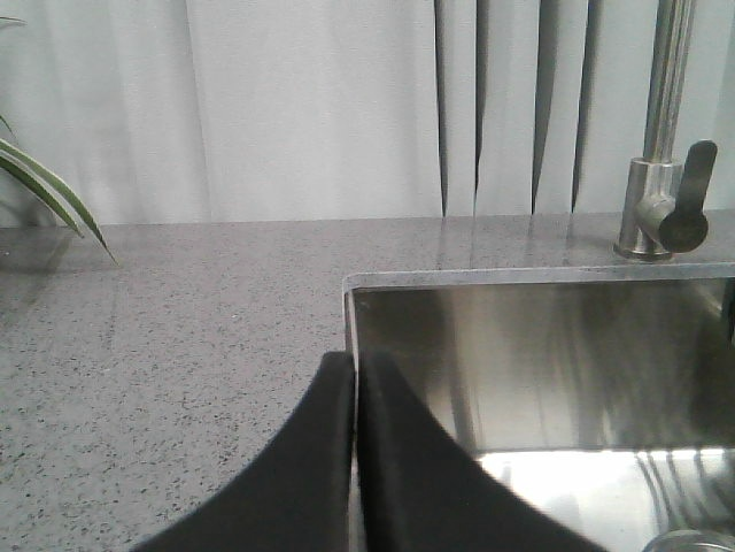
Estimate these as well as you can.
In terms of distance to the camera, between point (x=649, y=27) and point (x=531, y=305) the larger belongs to point (x=649, y=27).
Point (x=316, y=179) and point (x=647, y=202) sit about 0.345 metres from each other.
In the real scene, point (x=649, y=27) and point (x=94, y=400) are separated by 0.624 metres, point to point.
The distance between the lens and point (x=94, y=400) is 0.339 metres.
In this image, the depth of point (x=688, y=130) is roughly 0.639 metres.
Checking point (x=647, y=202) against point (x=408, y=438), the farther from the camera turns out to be point (x=647, y=202).
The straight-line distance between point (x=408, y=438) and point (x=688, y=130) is 0.688 metres.
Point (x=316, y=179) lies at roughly 0.665 metres from the camera.
